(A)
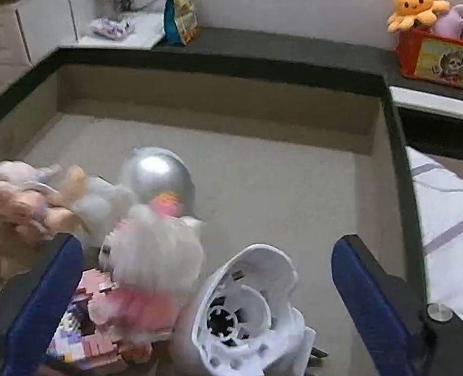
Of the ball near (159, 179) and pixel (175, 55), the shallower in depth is the ball near (159, 179).
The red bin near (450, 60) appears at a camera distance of 89.1 centimetres.
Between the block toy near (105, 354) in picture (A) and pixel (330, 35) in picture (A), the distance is 123.1 centimetres.
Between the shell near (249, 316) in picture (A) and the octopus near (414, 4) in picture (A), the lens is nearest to the shell.
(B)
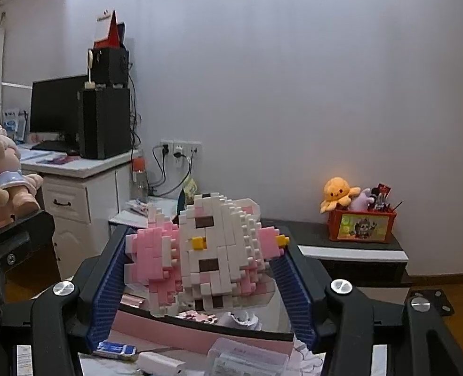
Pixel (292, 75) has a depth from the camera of 133.3 centimetres.
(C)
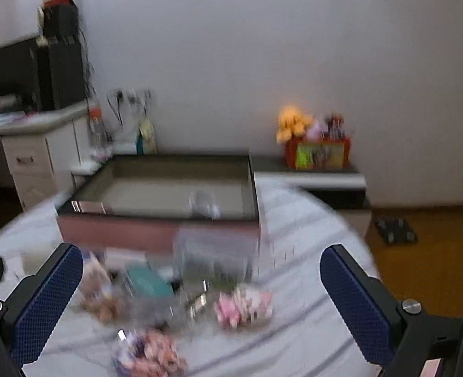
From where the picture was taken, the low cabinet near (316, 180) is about 125.4 centimetres away.
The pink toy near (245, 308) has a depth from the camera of 24.6 centimetres.
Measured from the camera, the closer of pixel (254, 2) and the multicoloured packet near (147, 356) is the multicoloured packet near (147, 356).
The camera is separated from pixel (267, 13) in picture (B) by 126.8 centimetres.
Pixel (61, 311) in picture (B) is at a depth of 6.3 centimetres.
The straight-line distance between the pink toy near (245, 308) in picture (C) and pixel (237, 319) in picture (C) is 1.2 centimetres.
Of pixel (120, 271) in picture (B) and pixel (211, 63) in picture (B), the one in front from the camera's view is pixel (120, 271) in picture (B).
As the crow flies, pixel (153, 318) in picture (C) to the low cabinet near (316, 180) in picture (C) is 111.4 centimetres.
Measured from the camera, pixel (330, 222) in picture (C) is 41.1 centimetres away.
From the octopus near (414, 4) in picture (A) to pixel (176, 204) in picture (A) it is 102.4 centimetres.
